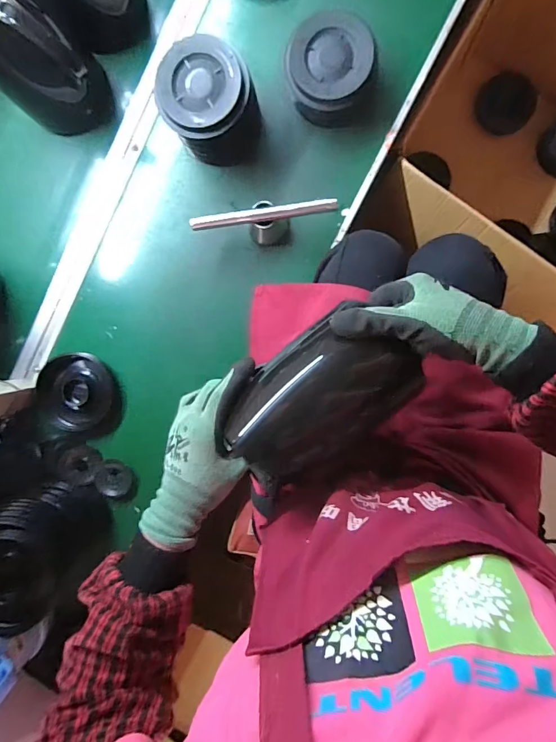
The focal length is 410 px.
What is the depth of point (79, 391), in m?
0.639
